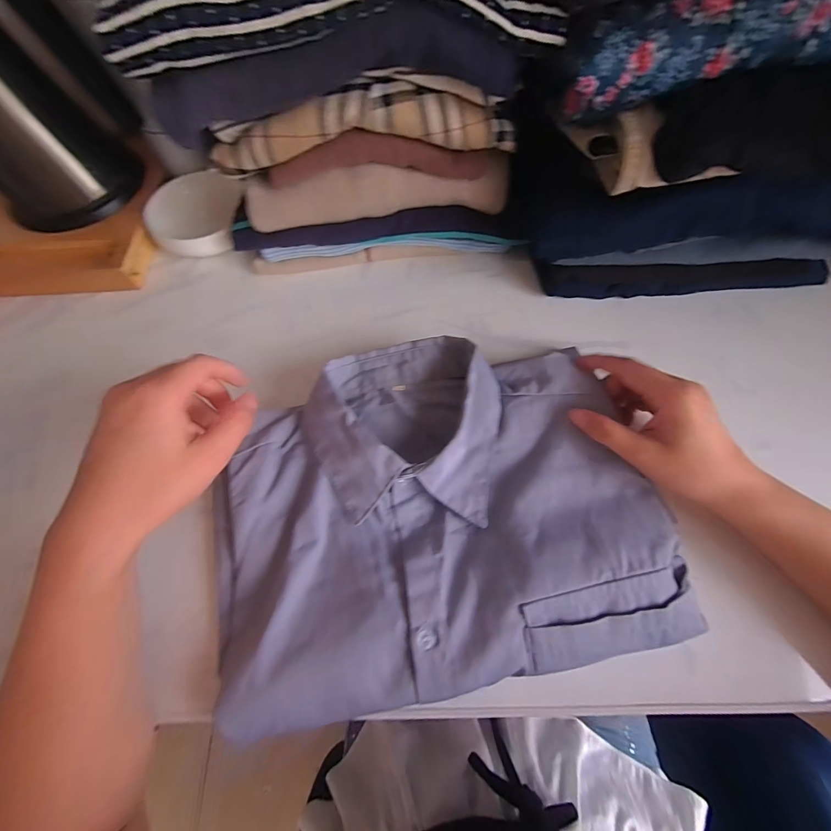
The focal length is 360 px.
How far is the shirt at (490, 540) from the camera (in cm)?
26.7
